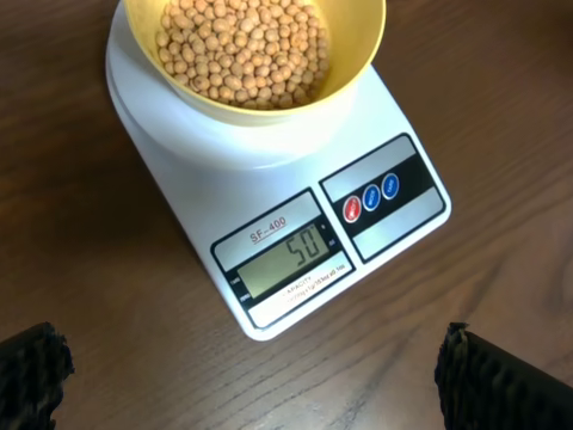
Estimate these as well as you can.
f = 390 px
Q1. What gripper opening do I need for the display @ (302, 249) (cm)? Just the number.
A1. 2

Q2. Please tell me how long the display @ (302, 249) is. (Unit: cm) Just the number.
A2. 5

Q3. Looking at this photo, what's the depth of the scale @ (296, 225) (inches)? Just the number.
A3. 9

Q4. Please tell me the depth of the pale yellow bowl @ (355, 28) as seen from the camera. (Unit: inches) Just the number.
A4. 8

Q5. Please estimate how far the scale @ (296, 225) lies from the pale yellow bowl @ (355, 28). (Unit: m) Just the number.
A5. 0.11

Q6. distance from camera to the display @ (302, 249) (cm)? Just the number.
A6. 22

